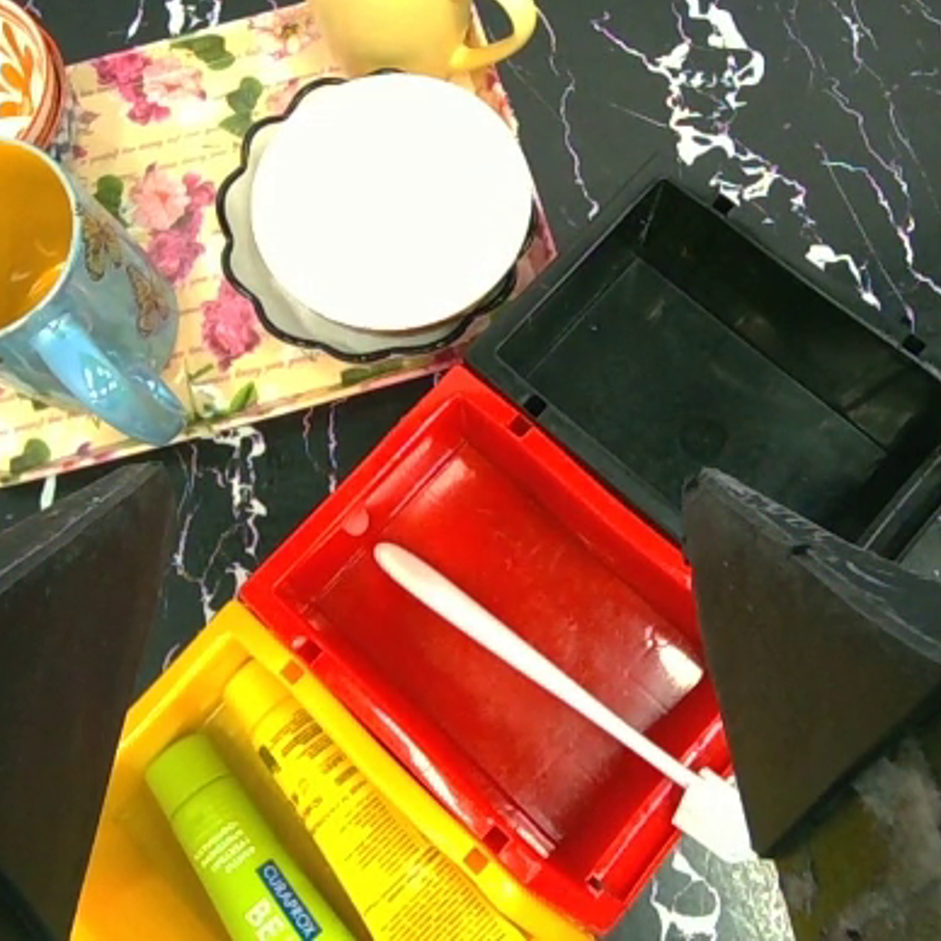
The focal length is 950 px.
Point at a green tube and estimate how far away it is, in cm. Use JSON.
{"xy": [236, 854], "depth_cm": 35.4}
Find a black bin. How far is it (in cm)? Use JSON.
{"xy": [721, 360], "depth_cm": 43.2}
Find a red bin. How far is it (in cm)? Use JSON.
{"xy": [478, 505], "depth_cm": 42.1}
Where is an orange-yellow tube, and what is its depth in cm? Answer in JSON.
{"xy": [357, 823], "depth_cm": 35.2}
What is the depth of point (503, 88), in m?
0.49
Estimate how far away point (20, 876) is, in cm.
9.7
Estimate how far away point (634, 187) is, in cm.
37.7
